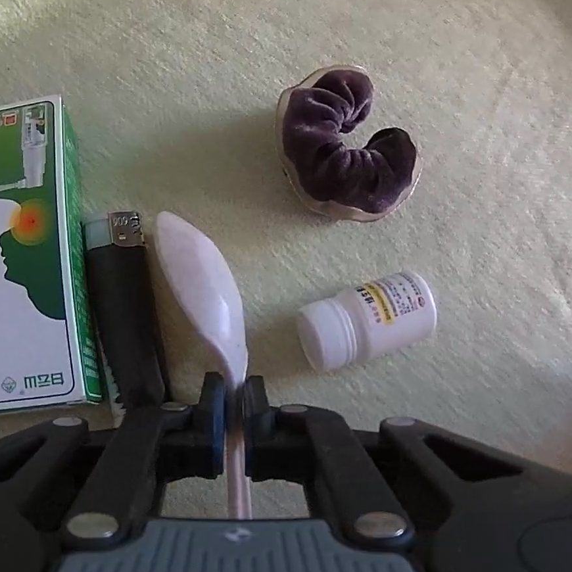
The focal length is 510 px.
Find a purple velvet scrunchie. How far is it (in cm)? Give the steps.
Location: (350, 156)
Opposite edges: (301, 86), (388, 211)
Size in the image = √((388 − 301)² + (211 − 86)²) = 152 px
Real size ≈ 5.4 cm
Distance = focal length × real size ÷ size in the image = 510 × 5.4 ÷ 152 = 18.1 cm
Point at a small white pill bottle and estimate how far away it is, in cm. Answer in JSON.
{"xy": [365, 323], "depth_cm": 16.1}
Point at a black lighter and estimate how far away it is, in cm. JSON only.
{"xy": [125, 308], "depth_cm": 17.0}
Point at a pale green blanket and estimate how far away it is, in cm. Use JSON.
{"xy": [316, 12], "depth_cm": 22.9}
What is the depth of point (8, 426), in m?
0.163
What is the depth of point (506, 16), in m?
0.253
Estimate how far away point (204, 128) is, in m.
0.203
